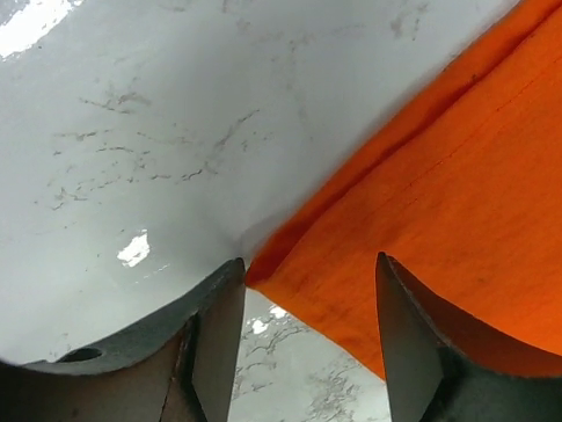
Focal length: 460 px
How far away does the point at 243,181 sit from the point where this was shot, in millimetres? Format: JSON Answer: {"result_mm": 138}
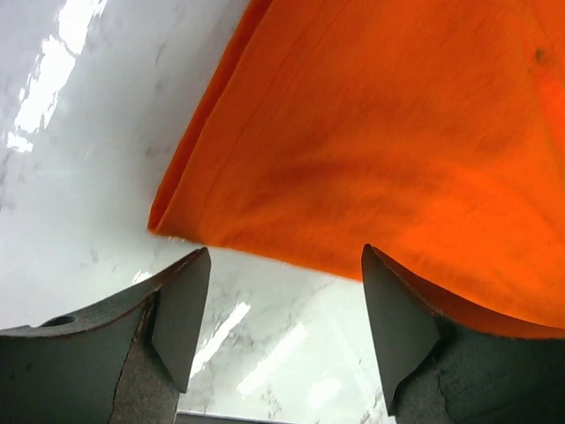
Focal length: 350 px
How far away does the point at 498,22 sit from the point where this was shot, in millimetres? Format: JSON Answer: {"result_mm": 135}
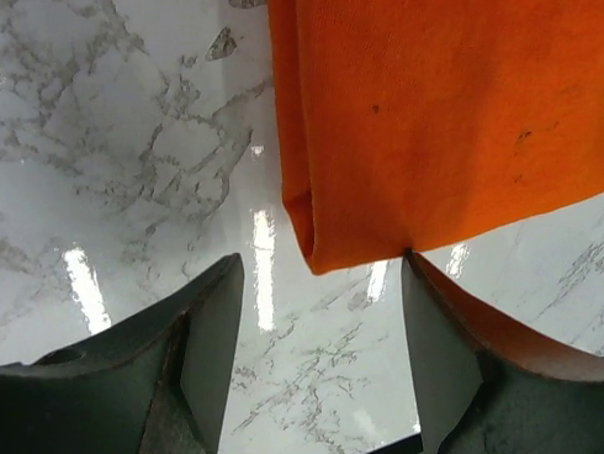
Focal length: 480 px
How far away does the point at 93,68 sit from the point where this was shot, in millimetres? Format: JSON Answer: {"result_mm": 110}
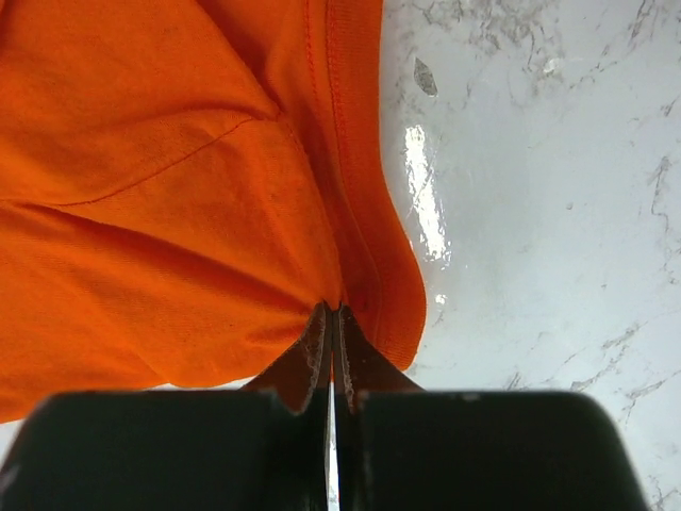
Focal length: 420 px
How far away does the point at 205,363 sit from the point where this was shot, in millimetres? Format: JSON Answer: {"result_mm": 180}
